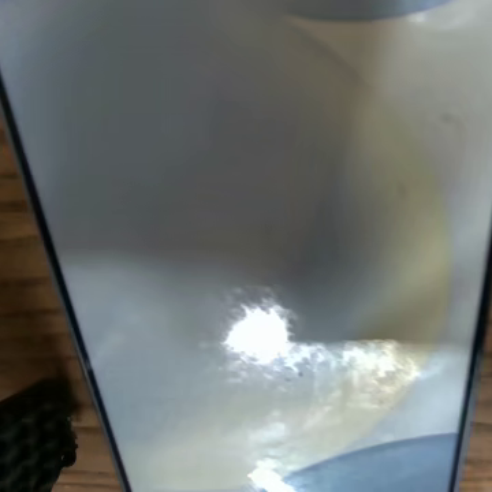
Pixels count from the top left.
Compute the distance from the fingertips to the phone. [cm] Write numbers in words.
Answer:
six centimetres
